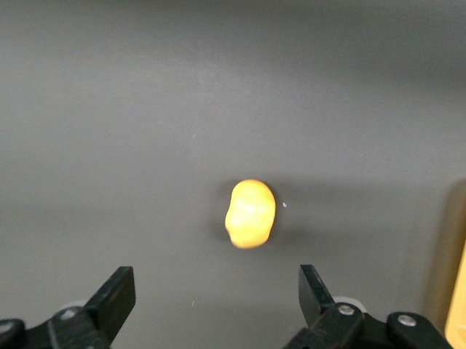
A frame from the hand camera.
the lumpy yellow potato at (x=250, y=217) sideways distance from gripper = Right 3 cm.
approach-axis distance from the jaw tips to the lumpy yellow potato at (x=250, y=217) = 20 cm.
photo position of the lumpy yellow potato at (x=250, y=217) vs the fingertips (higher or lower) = Higher.
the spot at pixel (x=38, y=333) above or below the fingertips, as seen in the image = Below.
